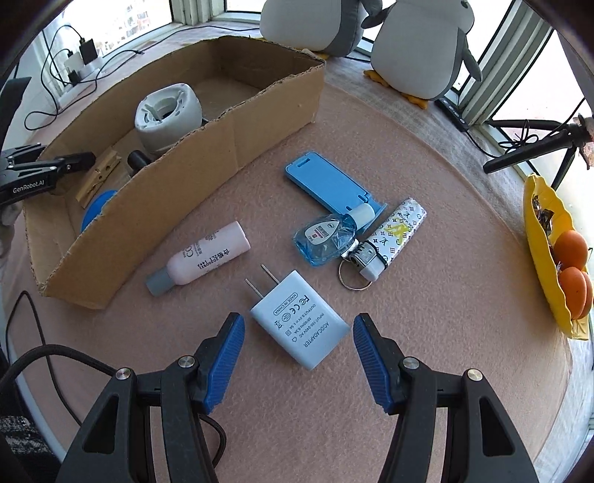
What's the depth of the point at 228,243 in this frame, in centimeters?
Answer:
I'd say 13.1 centimeters.
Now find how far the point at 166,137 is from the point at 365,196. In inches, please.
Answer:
approx 6.2 inches
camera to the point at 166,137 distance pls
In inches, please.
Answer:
Estimated at 5.1 inches.
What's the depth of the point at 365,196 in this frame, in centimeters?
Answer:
Roughly 16.7 centimeters.
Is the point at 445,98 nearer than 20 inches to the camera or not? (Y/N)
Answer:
Y
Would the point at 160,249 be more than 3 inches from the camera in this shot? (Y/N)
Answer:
Y
